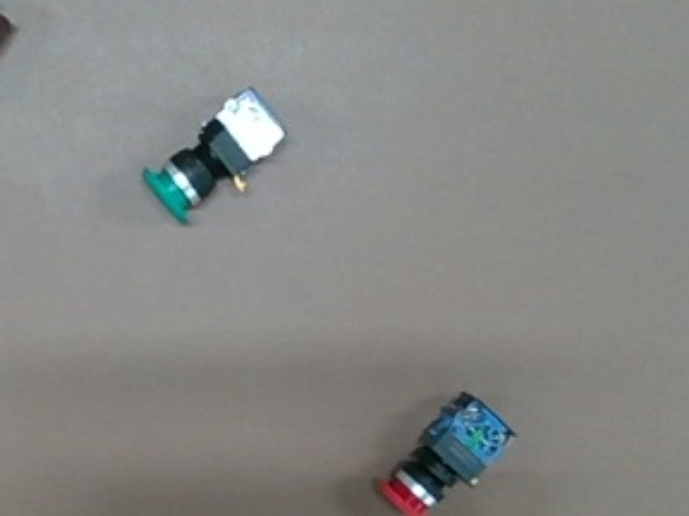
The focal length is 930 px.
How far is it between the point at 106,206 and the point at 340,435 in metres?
0.196

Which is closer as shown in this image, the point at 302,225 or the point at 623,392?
the point at 302,225

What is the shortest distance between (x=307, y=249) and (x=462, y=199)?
0.094 m

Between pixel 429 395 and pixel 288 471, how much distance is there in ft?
0.318

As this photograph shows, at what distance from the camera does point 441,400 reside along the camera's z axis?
57.0 centimetres

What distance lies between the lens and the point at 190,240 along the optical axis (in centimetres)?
53.9

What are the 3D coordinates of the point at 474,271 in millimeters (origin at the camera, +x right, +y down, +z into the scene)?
(74, 9, 567)

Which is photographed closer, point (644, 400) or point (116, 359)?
point (116, 359)

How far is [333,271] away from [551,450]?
0.570 feet

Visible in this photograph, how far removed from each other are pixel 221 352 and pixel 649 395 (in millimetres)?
260

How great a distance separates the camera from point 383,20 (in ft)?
1.795

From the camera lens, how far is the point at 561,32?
56.3 centimetres

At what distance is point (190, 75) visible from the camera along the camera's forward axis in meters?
0.532

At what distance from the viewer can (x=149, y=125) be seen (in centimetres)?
53.0

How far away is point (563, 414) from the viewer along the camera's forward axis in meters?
0.582

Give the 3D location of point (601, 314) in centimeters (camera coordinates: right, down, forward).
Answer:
(14.9, 3.5, 58.0)

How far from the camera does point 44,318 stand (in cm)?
52.9

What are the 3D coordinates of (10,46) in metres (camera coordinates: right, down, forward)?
(-0.190, -0.121, 0.515)

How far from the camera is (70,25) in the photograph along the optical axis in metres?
0.520

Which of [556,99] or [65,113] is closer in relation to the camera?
[65,113]

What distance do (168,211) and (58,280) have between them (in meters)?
0.080
